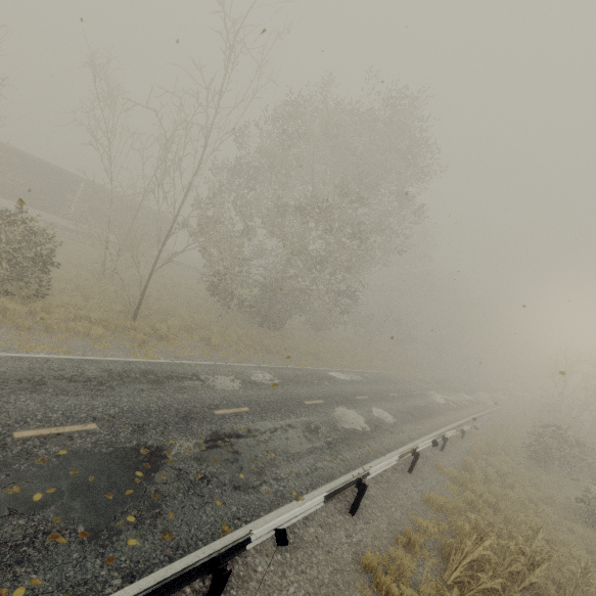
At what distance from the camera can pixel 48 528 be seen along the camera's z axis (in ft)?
16.4

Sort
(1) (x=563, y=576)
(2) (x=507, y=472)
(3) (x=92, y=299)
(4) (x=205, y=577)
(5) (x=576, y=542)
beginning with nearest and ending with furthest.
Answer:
(4) (x=205, y=577) < (1) (x=563, y=576) < (5) (x=576, y=542) < (3) (x=92, y=299) < (2) (x=507, y=472)

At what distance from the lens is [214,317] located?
21986mm

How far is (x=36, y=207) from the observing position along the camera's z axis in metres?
25.5

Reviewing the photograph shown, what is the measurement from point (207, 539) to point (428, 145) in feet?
79.2

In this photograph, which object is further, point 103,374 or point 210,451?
point 103,374

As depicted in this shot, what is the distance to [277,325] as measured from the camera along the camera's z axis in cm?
2614

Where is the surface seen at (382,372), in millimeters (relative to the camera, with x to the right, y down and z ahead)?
(7593, 6691, 29916)

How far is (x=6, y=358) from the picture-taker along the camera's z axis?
27.9 feet

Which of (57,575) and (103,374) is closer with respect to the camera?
(57,575)

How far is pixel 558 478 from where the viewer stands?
20728 mm

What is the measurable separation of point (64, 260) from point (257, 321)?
44.8ft

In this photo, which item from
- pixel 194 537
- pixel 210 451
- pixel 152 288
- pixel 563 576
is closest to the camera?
pixel 194 537

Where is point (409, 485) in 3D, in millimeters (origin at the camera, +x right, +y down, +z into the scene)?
(3954, 6657, 12023)

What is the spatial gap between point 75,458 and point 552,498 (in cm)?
1953

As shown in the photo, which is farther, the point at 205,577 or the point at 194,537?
the point at 194,537

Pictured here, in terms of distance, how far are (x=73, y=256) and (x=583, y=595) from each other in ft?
94.9

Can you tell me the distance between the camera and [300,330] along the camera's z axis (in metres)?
32.9

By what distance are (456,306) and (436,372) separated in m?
14.7

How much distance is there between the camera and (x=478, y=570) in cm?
817
